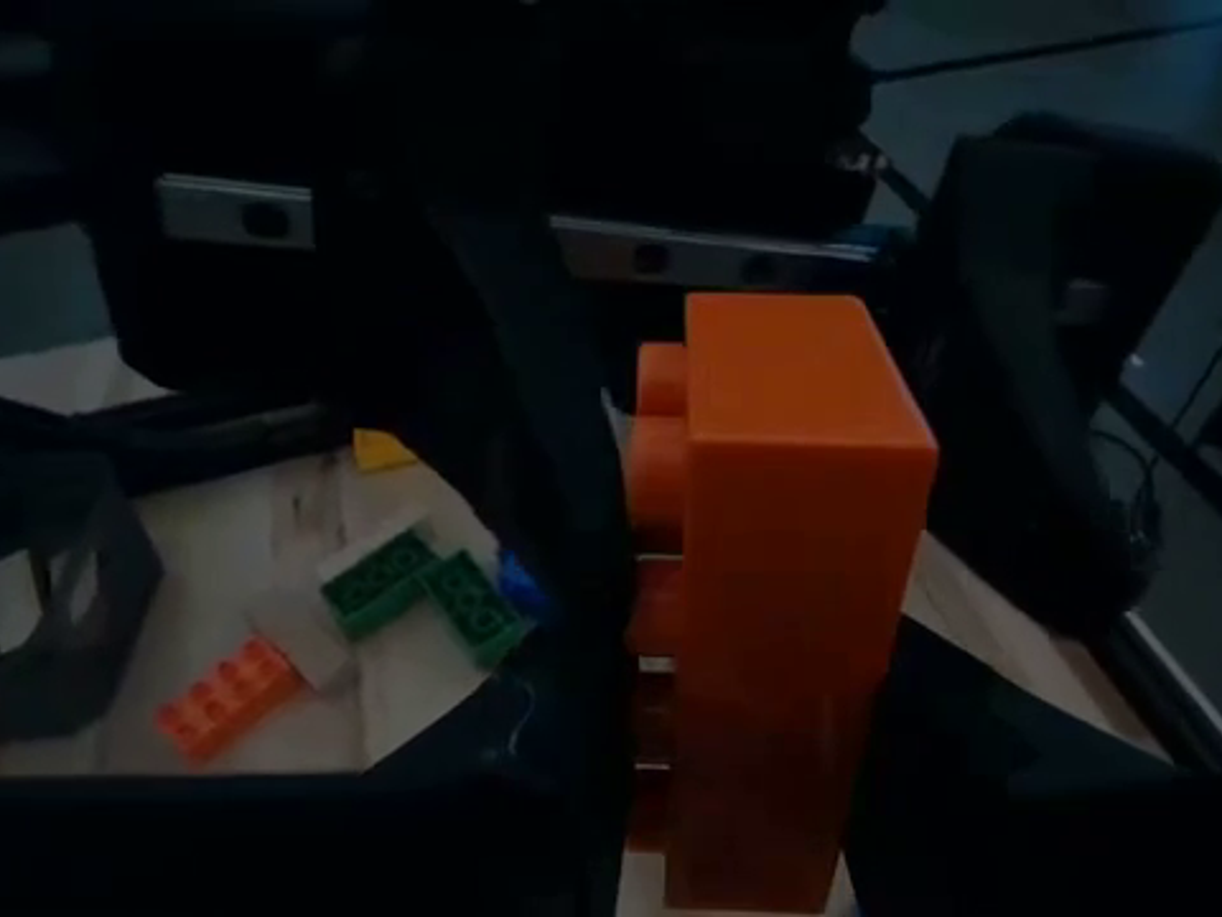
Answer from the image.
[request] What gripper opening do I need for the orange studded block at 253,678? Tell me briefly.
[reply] Roughly 3.4 cm.
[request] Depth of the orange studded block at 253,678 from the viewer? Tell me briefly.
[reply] The depth is 43.5 cm.
